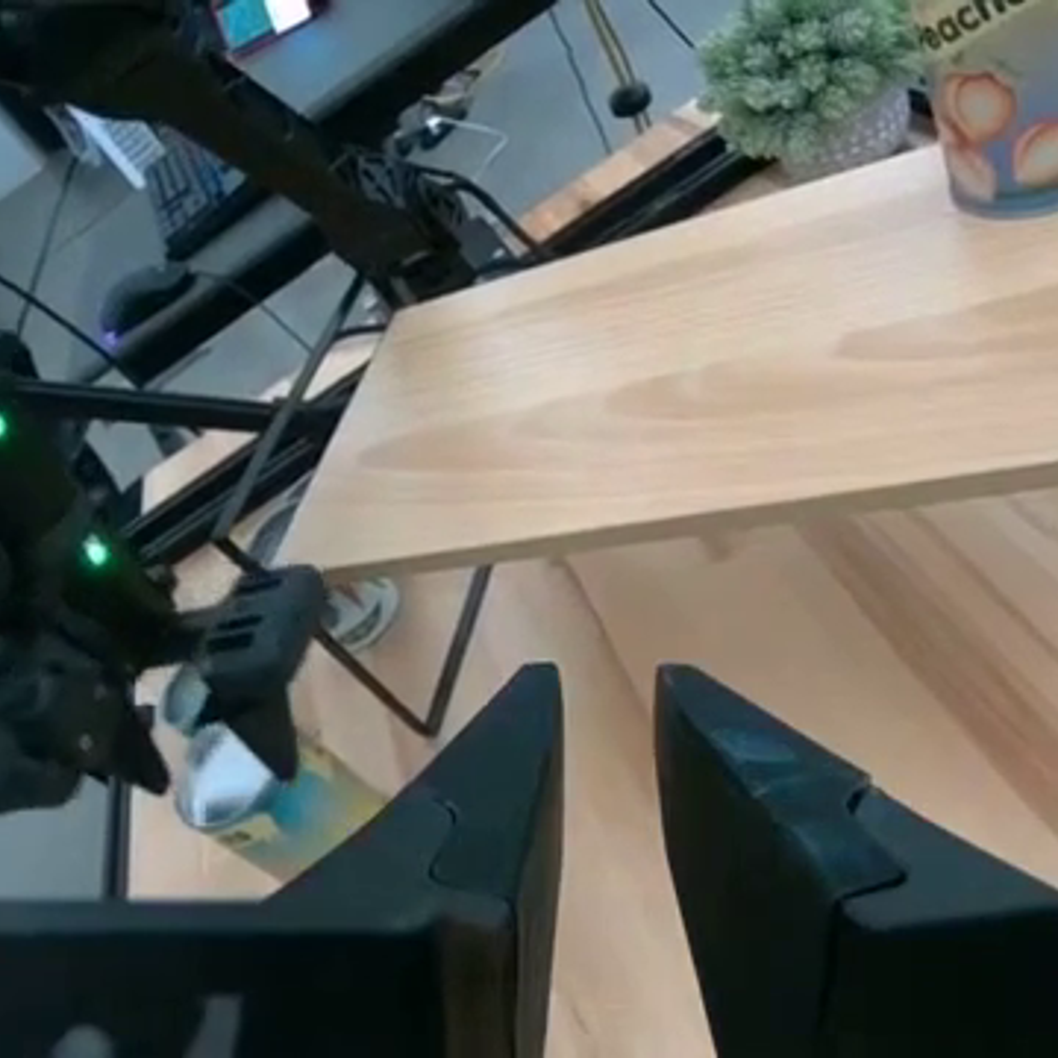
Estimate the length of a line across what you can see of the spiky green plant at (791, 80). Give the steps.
Real size ≈ 12.5 cm
Opposite edges: (706, 80), (900, 80)
Size in pixels = 900 - 706 = 194 px
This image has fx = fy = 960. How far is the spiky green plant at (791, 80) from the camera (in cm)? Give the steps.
Distance from the camera = focal length · real size / size in pixels = 960 · 12.5 / 194 = 61.9 cm
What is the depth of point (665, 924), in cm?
39.9
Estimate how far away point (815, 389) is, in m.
0.347
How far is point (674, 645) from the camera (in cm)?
49.1
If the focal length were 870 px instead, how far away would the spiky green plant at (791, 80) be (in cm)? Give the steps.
Distance from the camera = focal length · real size / size in pixels = 870 · 12.5 / 194 = 56.1 cm
